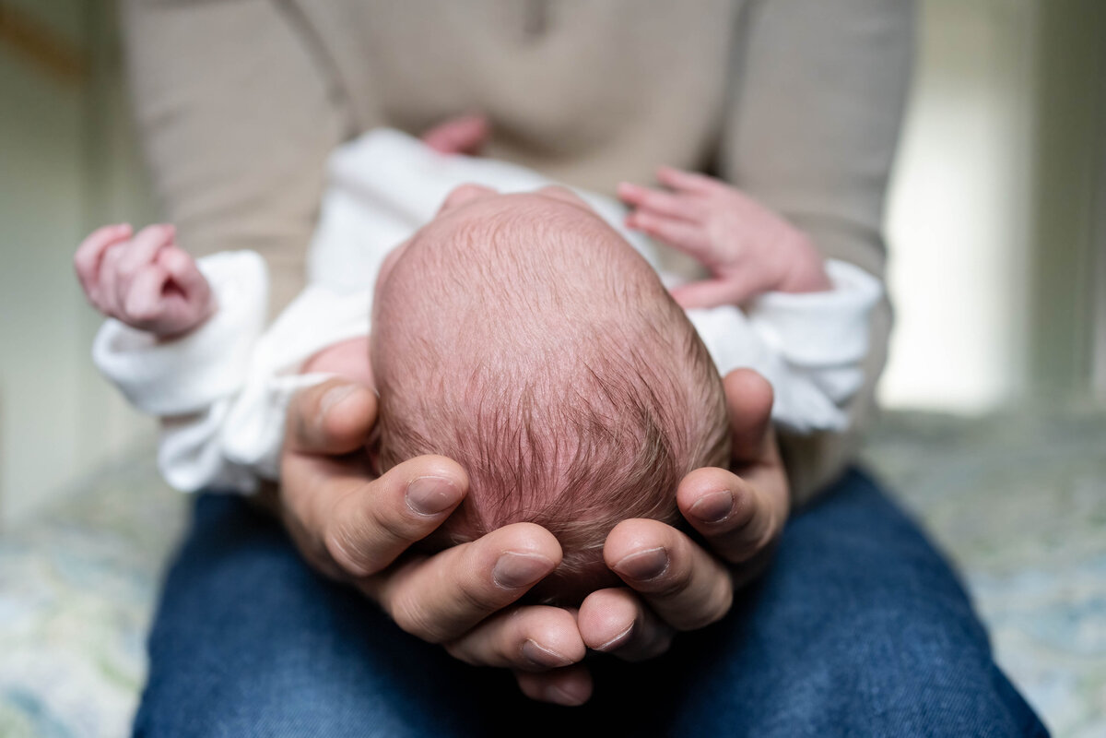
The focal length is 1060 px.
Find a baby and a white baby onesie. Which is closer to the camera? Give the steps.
Baby: at (469, 359), depth ≈ 29.6 cm
White baby onesie: at (336, 305), depth ≈ 37.9 cm
Depths: 29.6 < 37.9
Closer: baby
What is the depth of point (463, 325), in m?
0.302
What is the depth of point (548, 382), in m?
0.291
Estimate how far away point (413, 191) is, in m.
0.437
